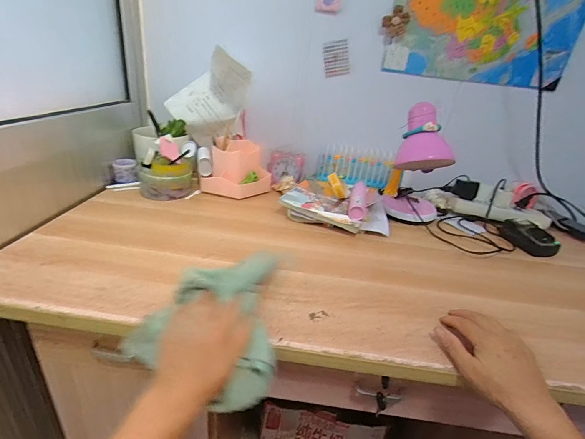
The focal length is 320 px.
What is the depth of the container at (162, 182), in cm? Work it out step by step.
Edges: (139, 180), (193, 180)
Actual span: about 12.9 cm
Span in the image = 193 - 139 = 54 px
Depth = focal length * actual span / span in the image = 320 * 12.9 / 54 = 76.4 cm
